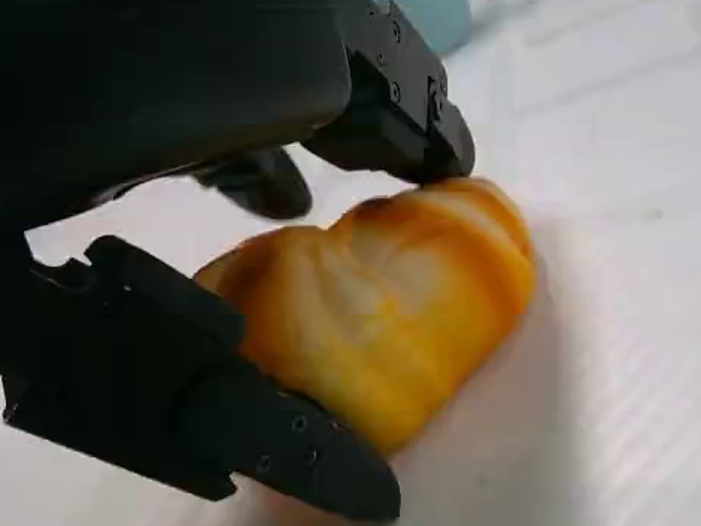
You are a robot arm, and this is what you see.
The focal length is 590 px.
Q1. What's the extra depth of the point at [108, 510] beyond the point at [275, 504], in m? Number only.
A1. 0.025

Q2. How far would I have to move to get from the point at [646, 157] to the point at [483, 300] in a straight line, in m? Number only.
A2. 0.092

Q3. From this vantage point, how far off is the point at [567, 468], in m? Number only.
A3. 0.115

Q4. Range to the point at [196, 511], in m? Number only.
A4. 0.154

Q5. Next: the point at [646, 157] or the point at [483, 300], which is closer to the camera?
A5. point at [483, 300]

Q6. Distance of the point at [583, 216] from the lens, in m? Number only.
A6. 0.176

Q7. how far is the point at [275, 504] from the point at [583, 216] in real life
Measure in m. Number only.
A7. 0.120

